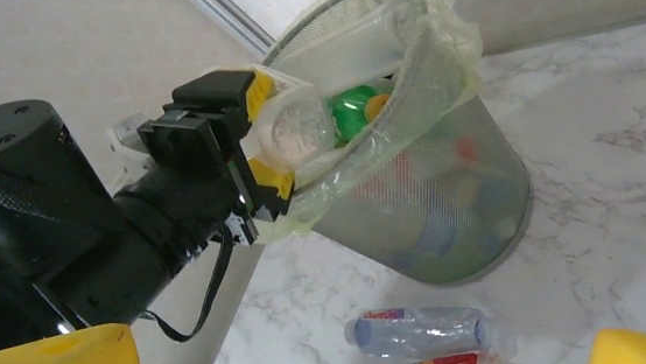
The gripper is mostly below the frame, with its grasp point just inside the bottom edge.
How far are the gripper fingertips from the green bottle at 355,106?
379 millimetres
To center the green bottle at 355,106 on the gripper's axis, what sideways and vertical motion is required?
left by 10 millimetres; down by 58 millimetres
